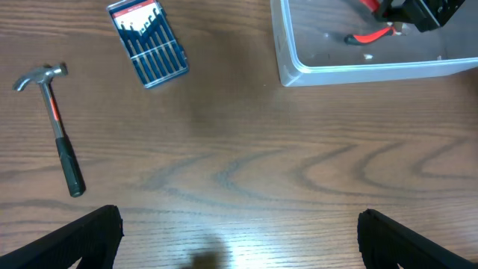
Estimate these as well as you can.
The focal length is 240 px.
Query: To keep the hammer @ (x=40, y=75) in view, which half of the photo should you cover, the right or left?
Result: right
Query: If the gripper moved right, as seen from its wrist camera, would that carry it toward the dark rounded handle @ (x=77, y=187)?
Result: no
Query: If the image is read out row by row starting from the top, is the hammer @ (x=40, y=75) reached after the dark rounded handle @ (x=77, y=187)?
Result: no
Query: Where should a text box go to avoid covering the blue drill-bit case @ (x=154, y=51), right or left?
Result: right
